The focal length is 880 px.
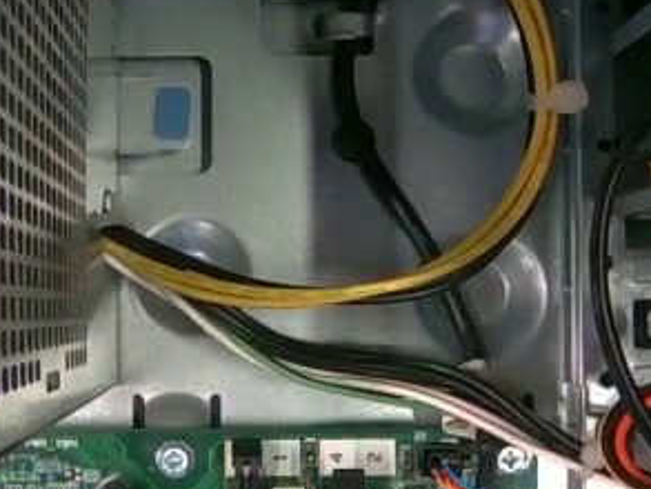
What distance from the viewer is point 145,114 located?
0.665ft

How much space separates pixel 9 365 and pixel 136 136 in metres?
0.107

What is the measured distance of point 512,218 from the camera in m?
0.158

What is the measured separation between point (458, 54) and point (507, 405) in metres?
0.082

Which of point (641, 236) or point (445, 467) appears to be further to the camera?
point (641, 236)

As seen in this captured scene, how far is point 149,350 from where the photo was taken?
0.198 m

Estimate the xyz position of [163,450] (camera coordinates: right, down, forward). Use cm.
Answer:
(-3.5, 4.5, 18.6)

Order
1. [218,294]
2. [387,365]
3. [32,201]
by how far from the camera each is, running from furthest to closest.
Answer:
[387,365]
[218,294]
[32,201]

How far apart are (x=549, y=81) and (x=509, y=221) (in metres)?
0.025

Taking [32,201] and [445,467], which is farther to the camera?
[445,467]

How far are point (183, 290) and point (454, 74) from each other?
3.34 inches

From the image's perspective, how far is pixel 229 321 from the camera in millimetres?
179

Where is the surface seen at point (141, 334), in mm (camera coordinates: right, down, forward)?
(-42, 21, 198)

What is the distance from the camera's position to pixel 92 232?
0.546 ft

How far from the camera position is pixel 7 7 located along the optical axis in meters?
0.106

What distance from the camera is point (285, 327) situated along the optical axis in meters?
0.199

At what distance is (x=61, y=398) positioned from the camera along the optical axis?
0.131m

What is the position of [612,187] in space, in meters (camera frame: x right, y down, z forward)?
(0.046, -0.009, 0.150)

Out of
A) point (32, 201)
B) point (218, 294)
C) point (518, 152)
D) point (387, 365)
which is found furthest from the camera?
point (518, 152)

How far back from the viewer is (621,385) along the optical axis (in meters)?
0.141

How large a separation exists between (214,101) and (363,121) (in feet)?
0.114

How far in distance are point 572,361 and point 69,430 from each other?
0.373ft

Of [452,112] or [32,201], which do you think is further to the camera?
[452,112]
